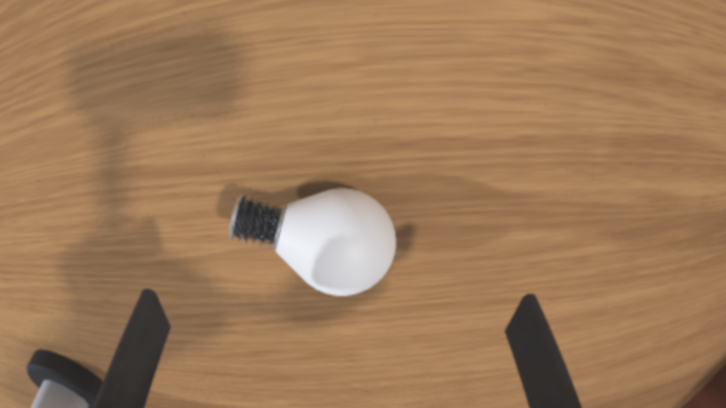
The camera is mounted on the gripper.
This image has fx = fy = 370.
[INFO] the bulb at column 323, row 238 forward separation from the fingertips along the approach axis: 0.026 m
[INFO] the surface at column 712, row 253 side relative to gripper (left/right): right
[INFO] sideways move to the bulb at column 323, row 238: 0.006 m left
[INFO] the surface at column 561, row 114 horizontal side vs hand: right
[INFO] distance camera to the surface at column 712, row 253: 0.147 m
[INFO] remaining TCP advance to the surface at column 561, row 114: 0.055 m
